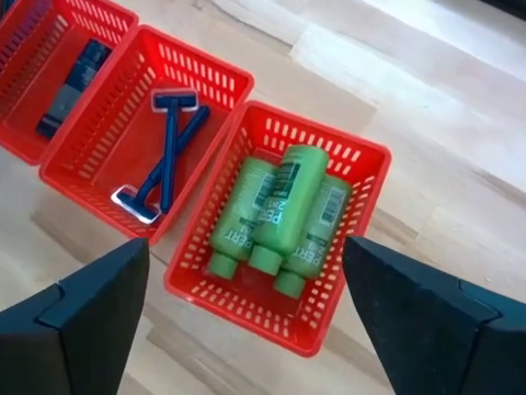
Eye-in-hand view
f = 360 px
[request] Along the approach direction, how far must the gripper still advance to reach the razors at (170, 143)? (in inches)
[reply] 8.1 in
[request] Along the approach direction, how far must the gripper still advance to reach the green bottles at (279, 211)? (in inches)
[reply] 5.5 in
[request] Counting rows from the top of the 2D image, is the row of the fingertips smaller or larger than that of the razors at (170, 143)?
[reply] larger
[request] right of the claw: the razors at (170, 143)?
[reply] no
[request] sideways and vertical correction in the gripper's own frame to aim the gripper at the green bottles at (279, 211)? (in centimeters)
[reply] right: 3.1 cm; down: 4.3 cm
